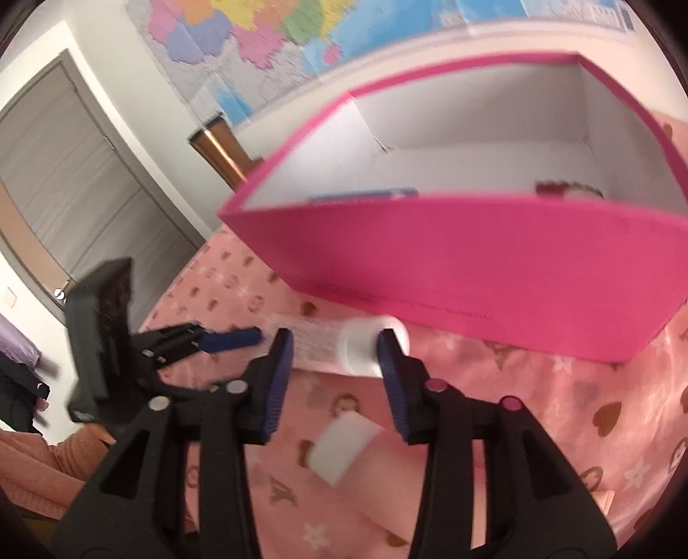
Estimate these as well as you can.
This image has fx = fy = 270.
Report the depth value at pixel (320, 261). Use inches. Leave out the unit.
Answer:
6.4
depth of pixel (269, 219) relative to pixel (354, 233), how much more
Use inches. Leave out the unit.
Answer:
1.3
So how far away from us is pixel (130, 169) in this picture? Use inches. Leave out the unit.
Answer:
39.4
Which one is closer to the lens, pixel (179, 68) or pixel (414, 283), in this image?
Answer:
pixel (414, 283)
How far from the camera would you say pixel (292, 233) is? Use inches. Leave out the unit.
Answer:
5.9
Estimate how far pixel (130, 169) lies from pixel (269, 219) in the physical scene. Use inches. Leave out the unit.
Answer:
55.7
